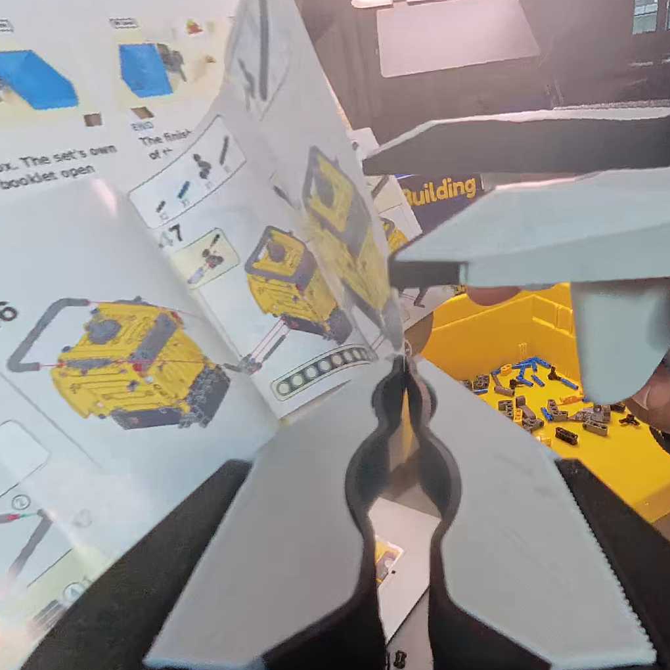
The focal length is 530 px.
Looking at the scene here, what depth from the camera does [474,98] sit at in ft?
1.979

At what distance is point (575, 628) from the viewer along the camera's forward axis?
0.059 meters

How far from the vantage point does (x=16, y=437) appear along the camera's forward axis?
0.195 m

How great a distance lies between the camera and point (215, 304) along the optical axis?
10.78 inches

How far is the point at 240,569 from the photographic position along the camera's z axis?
7.4 cm

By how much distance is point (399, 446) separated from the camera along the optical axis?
1.591ft

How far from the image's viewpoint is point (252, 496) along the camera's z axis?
88mm

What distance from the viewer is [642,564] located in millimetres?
66

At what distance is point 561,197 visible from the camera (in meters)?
0.104
